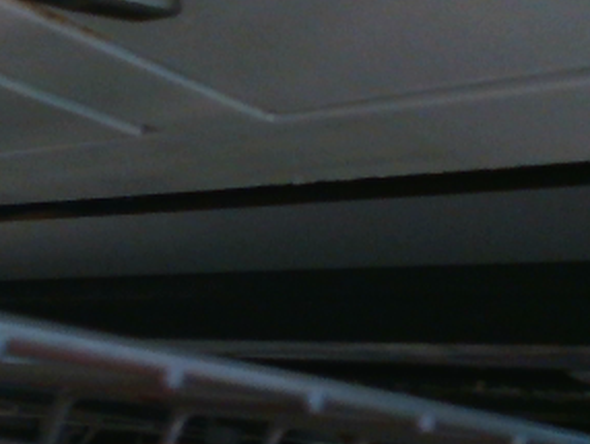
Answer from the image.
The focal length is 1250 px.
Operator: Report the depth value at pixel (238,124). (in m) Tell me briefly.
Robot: From the lens, pixel (238,124) is about 0.345 m away.
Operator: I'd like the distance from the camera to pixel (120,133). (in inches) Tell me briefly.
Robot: The camera is separated from pixel (120,133) by 14.3 in.
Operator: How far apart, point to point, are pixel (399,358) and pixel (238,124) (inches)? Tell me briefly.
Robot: The distance from pixel (399,358) to pixel (238,124) is 4.6 in.
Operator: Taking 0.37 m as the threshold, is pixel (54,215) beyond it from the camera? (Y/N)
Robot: Y
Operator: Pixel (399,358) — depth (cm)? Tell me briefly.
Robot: The range from the camera to pixel (399,358) is 42.1 cm.
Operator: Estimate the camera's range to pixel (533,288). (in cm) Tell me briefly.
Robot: Pixel (533,288) lies at roughly 38.4 cm from the camera.
